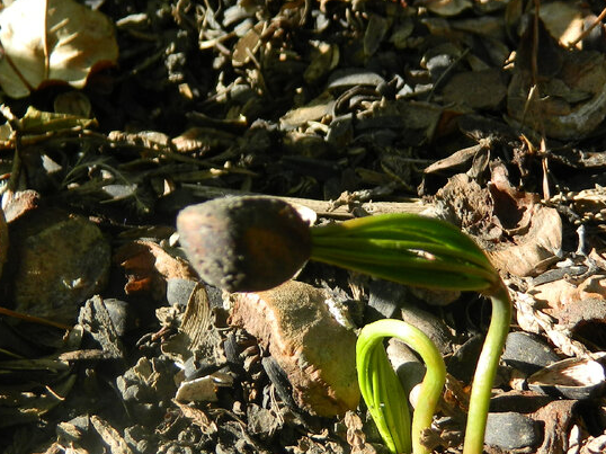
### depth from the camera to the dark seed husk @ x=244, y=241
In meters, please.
0.112

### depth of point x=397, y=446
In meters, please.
0.160

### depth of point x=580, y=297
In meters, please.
0.167

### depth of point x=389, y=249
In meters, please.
0.129

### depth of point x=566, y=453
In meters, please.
0.158

